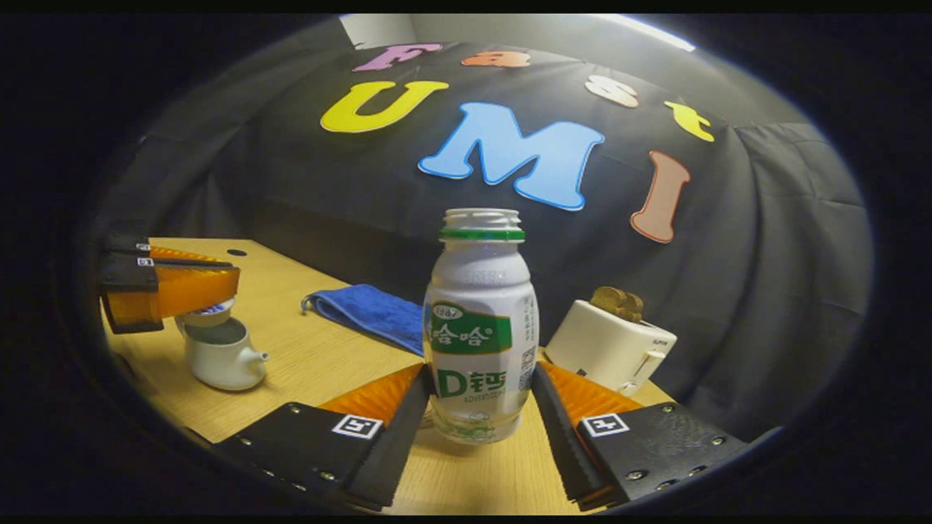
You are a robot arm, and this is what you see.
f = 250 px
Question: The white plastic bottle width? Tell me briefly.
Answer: 5.7 cm, roughly.

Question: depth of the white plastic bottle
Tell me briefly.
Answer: About 10.5 cm from the camera.

